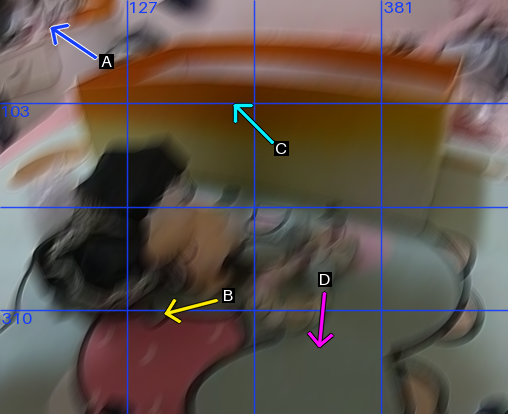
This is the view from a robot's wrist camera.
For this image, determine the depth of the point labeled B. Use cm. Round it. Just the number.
15
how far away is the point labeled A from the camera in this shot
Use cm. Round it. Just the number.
131
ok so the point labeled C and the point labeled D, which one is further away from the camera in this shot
point labeled C
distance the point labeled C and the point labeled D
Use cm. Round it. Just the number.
12
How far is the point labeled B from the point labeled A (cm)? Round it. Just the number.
159
